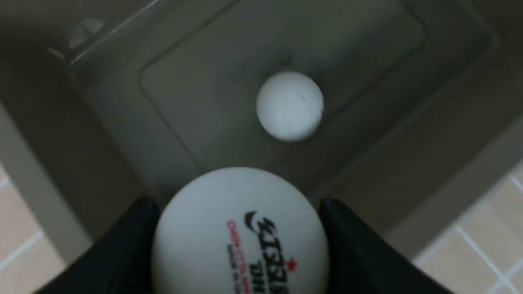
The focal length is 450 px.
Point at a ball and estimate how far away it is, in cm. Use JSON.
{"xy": [241, 239], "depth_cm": 8.8}
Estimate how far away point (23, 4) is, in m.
0.23
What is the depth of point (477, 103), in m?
0.26
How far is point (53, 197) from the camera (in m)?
0.19
